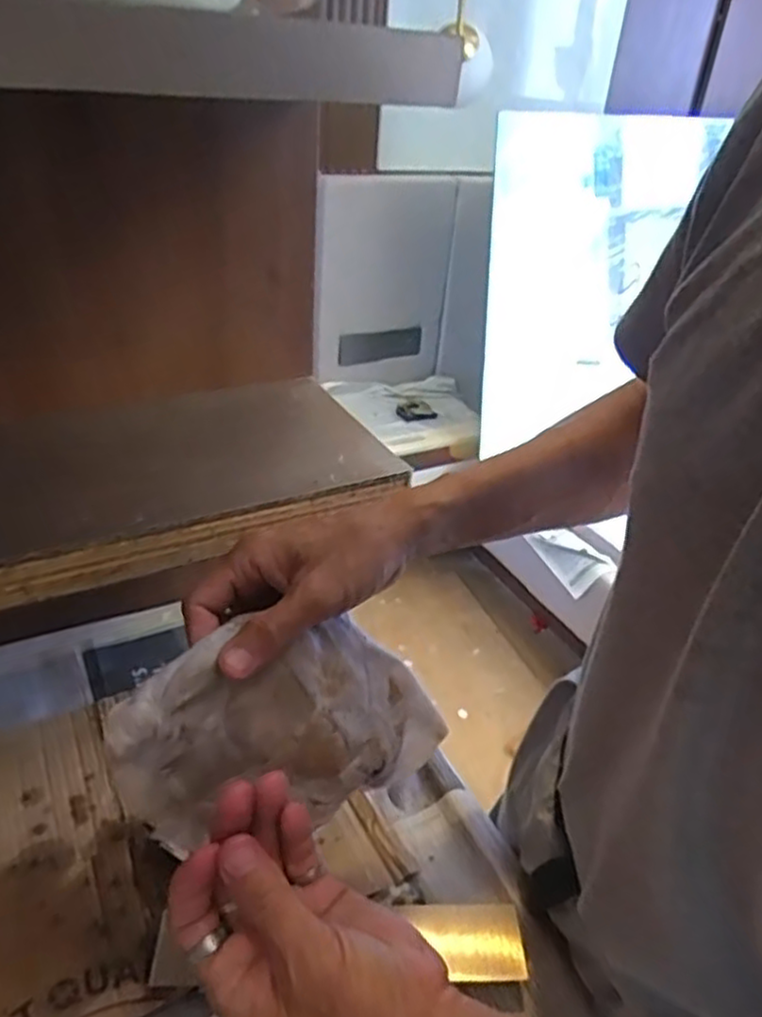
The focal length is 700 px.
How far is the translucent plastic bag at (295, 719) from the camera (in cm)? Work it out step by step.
Edge pixels: (122, 804), (398, 657)
Actual span ≈ 16.4 cm
Apparent span = √((398 − 122)² + (804 − 657)²) = 313 px
Distance from the camera = focal length × actual span / apparent span = 700 × 16.4 / 313 = 36.7 cm
